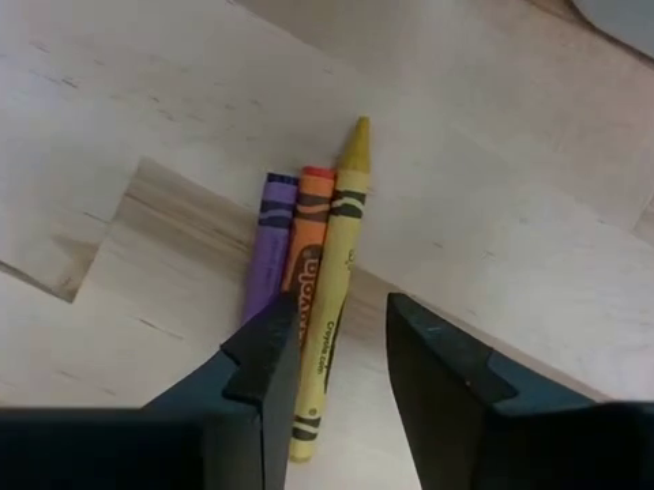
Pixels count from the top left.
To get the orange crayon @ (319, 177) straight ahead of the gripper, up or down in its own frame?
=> Up.
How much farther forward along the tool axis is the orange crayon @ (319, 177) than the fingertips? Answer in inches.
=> 0.4 in.
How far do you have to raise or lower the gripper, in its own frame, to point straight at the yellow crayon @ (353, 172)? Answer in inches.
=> Up: 1.3 in.
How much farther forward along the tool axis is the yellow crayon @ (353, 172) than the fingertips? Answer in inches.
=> 0.5 in.
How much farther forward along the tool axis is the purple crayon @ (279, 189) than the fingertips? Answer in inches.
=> 0.4 in.
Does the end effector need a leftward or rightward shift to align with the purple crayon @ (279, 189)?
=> Left.
